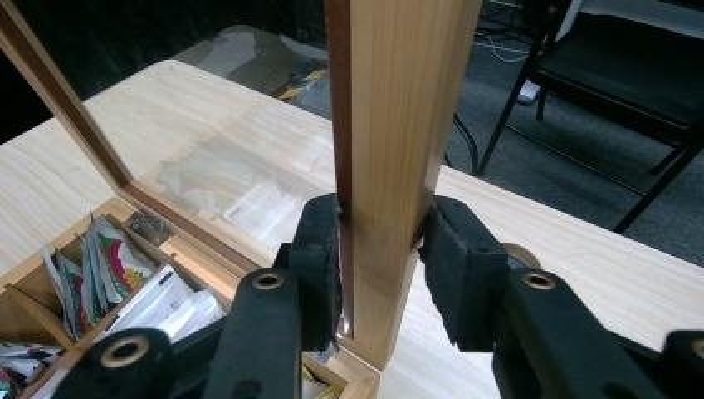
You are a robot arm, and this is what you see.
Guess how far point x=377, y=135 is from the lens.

approx. 7.7 cm

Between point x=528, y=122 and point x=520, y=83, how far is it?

approx. 45.1 cm

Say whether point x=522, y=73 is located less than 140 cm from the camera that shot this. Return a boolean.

true

